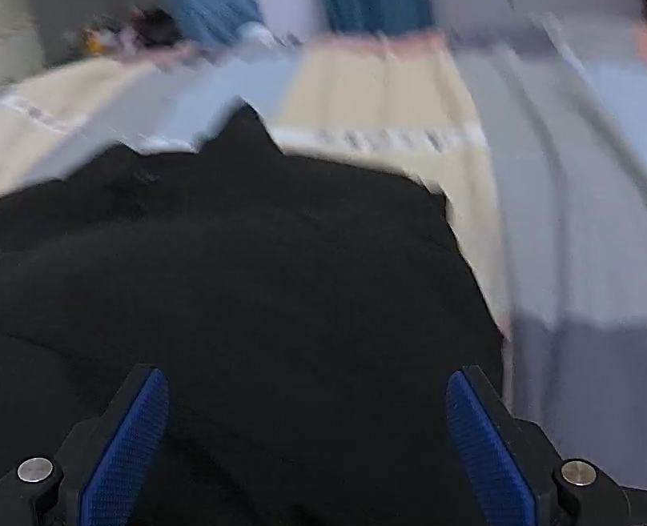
Please tell me the depth of the collar at (241, 134) as seen from the camera.

The camera is 39.9 centimetres from the collar at (241, 134).

Which sits in front relative to the camera, pixel (390, 295) or pixel (285, 2)?

Pixel (390, 295) is closer to the camera.

Tell me how far into the scene pixel (243, 136) sits, measured from the camera.

I'd say 39.5 centimetres.

Compute the depth of pixel (383, 499) in camera coordinates.

Approximately 14.6 centimetres.

Pixel (266, 74) vs pixel (377, 146): is the first one farther from the camera? Yes or no?

yes

